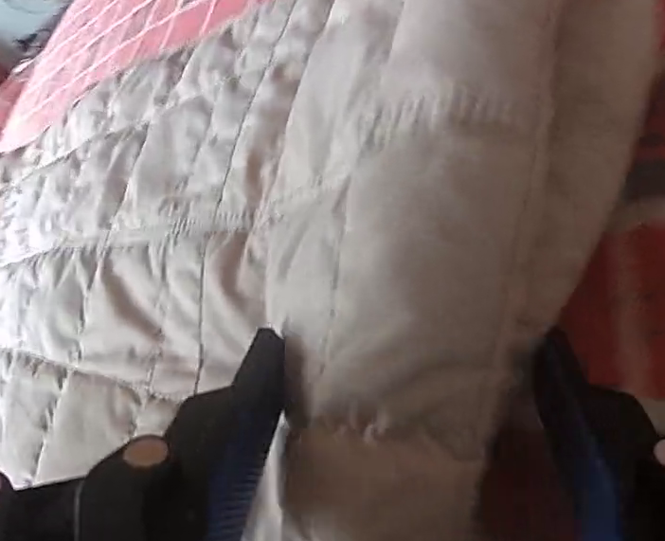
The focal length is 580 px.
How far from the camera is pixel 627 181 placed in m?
0.137

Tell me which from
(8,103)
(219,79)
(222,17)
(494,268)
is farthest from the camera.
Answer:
(8,103)

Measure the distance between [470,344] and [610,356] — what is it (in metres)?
0.043

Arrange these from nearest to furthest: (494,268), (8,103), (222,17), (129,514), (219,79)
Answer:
1. (129,514)
2. (494,268)
3. (219,79)
4. (222,17)
5. (8,103)

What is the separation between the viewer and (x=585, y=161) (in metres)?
0.127

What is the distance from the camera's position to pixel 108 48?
459mm

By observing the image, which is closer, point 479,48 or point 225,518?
point 225,518

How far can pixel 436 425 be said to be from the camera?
0.351ft

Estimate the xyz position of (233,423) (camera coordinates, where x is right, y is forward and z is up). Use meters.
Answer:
(-0.017, 0.093, -0.026)

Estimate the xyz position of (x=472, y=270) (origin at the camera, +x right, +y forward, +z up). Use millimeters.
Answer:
(27, 111, 0)

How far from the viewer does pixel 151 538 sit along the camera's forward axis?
0.069 metres

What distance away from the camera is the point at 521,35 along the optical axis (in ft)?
0.397

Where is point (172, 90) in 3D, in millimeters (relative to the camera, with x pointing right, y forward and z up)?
(-83, 278, 89)

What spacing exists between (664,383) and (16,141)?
2.122 ft

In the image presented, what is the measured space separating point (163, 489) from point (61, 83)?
0.566m

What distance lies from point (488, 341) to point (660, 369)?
0.152 feet

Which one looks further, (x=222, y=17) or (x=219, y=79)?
(x=222, y=17)

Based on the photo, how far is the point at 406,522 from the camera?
0.341 feet

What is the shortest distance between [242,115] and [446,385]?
0.157 meters

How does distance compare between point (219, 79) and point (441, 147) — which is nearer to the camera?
point (441, 147)

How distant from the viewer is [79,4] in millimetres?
659

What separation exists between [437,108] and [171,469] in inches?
3.57

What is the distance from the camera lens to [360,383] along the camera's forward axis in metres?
0.110
